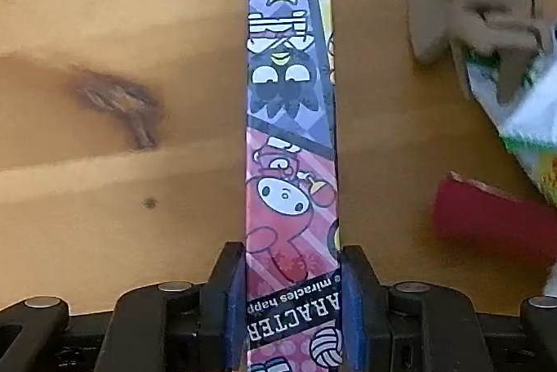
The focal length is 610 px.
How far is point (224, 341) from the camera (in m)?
0.101
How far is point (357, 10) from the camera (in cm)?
22.7
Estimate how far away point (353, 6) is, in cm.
22.8
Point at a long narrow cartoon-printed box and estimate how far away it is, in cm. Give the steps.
Position in the image: (293, 103)
Edge pixels: (245, 191), (338, 190)
Apparent size = sqrt((338 - 245)**2 + (191 - 190)**2) = 93 px
Actual size ~ 2.2 cm
Depth = focal length * actual size / apparent size = 610 * 2.2 / 93 = 14.4 cm
